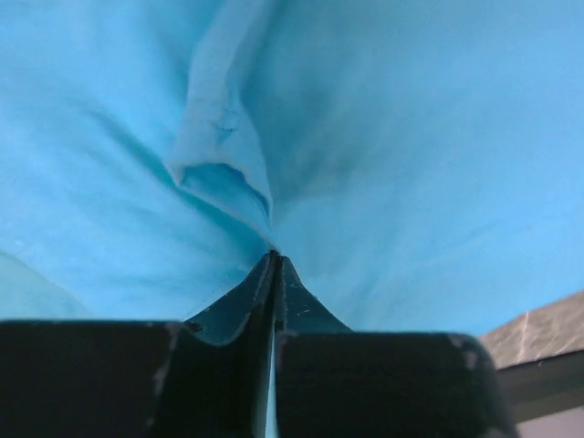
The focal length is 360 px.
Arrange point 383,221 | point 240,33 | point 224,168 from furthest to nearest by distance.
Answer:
1. point 383,221
2. point 224,168
3. point 240,33

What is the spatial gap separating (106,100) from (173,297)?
0.10 m

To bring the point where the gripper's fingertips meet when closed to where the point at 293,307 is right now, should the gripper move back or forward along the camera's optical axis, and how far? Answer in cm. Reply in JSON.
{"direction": "back", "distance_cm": 6.0}

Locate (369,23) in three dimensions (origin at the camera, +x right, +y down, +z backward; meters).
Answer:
(0.031, -0.079, -0.142)

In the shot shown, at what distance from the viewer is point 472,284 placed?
250 mm

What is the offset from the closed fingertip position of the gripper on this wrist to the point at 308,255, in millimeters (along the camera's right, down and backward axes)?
(16, 2, -55)

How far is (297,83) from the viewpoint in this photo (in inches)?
5.88

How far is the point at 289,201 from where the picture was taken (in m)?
0.18

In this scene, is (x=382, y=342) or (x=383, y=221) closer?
(x=382, y=342)

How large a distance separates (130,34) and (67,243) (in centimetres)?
9.5

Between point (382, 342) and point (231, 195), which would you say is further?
point (231, 195)

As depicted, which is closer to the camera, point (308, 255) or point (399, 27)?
point (399, 27)

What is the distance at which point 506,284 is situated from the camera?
0.26 m

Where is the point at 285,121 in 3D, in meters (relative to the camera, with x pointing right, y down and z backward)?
(-0.002, -0.044, -0.158)

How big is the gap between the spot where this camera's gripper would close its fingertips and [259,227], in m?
0.02

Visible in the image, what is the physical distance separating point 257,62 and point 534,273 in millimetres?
246

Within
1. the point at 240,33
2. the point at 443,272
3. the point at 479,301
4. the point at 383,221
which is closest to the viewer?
the point at 240,33

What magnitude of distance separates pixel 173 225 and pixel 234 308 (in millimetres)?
86

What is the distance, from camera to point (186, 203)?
0.515 ft

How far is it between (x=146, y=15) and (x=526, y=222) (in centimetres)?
23.6

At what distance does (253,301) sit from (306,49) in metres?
0.10

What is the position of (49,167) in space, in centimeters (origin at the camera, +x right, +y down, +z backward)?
(-9.7, -2.2, -14.2)

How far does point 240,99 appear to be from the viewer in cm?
14.5

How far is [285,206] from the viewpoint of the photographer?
0.599 feet

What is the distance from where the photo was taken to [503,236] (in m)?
0.23

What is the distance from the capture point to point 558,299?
28.6 cm

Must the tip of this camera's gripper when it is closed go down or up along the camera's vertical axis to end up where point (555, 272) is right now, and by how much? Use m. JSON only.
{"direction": "down", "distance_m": 0.020}
